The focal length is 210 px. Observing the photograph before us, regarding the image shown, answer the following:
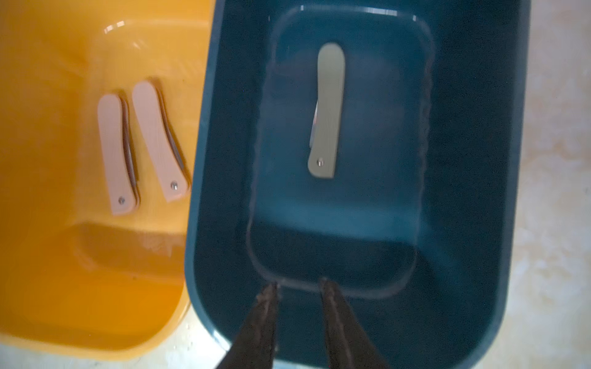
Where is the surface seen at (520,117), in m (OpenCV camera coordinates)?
(0.111, -0.030, 0.102)

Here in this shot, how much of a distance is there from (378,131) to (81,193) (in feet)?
0.89

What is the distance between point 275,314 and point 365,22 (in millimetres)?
209

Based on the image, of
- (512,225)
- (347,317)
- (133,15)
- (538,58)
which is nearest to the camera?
(347,317)

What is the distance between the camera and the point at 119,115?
18.4 cm

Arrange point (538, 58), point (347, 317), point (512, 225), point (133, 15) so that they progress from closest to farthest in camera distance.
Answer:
point (347, 317), point (512, 225), point (538, 58), point (133, 15)

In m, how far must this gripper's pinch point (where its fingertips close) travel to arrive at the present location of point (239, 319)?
0.05

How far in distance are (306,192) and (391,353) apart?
0.11m

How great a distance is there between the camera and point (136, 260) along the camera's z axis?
0.607 feet

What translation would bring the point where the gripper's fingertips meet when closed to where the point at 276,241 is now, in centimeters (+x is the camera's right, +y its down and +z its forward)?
(-1.6, -0.5, 7.8)

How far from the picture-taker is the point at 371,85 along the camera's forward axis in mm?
173

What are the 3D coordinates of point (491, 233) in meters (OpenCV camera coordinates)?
(0.102, 0.025, 0.107)

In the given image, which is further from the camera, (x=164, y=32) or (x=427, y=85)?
(x=164, y=32)

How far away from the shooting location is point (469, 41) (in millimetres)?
136

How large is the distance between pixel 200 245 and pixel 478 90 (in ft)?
0.61

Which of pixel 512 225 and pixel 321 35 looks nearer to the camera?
pixel 512 225

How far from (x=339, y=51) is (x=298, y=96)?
4.6 cm

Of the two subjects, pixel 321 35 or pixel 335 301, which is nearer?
pixel 335 301

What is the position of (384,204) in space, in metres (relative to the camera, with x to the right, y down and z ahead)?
(0.072, 0.016, 0.167)

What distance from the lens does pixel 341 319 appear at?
0.07 metres

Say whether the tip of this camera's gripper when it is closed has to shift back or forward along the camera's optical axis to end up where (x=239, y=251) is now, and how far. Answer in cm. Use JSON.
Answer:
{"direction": "forward", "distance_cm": 7.3}

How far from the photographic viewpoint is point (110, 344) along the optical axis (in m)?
0.12

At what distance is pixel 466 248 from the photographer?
0.12 metres

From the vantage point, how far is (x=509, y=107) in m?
0.10

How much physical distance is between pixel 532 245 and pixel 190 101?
0.30 m

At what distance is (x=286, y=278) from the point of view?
0.559 ft

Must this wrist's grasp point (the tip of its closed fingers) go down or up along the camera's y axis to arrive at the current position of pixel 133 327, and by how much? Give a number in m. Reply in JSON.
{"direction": "down", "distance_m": 0.034}
